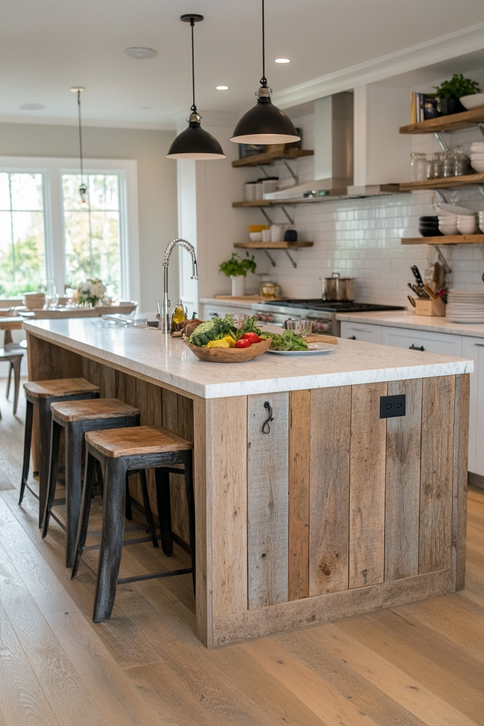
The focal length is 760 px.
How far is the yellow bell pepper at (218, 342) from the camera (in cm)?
285.4
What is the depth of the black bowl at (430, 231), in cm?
509.8
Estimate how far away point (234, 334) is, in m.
2.889
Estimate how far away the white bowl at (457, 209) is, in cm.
496.9
